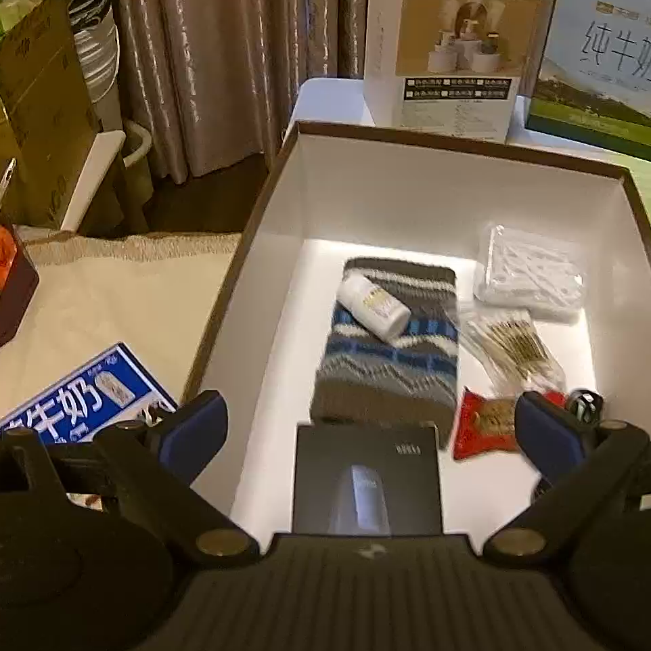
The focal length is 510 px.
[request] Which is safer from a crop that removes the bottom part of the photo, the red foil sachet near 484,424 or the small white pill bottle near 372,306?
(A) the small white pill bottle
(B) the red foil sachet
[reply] A
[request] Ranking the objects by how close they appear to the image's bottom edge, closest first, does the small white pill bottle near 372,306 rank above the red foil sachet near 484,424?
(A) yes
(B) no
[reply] B
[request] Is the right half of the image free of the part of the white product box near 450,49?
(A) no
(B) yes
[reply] A
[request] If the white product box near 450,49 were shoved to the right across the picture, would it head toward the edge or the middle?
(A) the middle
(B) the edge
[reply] B
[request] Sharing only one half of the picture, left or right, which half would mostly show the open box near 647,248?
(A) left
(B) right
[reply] B
